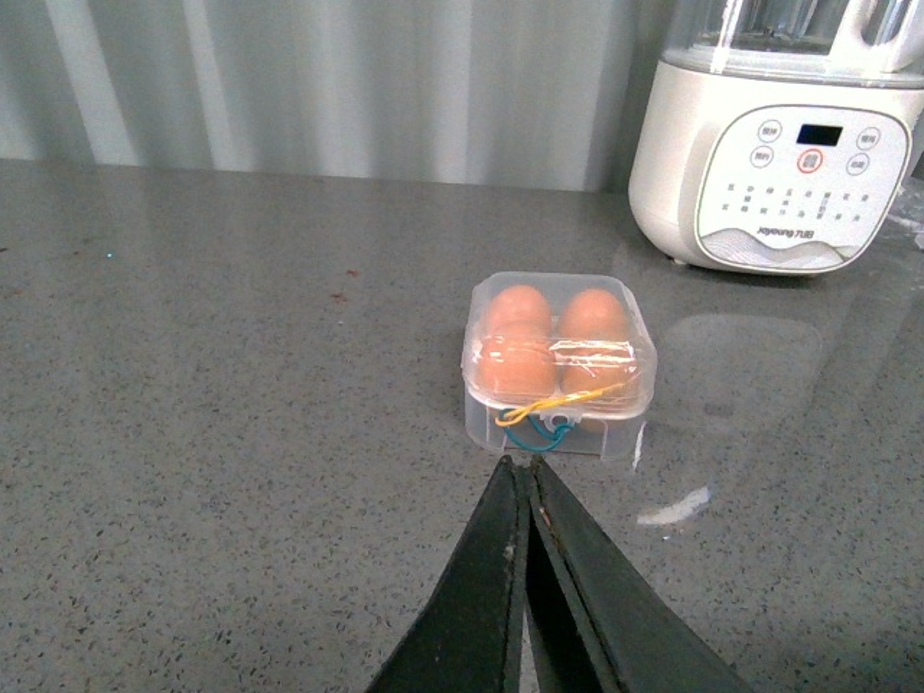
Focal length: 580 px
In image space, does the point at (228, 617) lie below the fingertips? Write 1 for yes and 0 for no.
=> 1.
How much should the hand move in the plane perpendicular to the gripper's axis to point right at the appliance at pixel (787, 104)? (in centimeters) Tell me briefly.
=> 23.2 cm right and 1.9 cm up should do it.
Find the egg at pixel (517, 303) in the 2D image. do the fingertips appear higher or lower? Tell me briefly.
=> In the 2D image, the fingertips appear lower than the egg at pixel (517, 303).
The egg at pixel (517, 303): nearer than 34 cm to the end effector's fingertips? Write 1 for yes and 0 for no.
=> 1
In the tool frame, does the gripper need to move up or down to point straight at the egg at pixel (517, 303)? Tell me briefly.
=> Move down.
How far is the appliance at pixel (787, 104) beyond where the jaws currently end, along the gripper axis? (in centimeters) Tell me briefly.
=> 37.8 cm along the approach axis.
